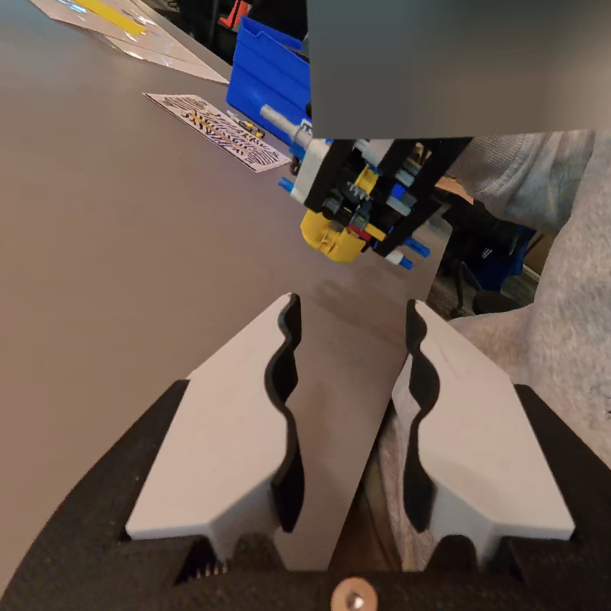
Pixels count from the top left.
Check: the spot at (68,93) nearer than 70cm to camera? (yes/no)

yes

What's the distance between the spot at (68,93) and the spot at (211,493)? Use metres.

0.427m

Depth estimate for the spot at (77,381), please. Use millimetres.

182mm

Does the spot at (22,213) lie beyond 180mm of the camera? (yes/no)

yes

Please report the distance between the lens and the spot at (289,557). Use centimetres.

15.6cm

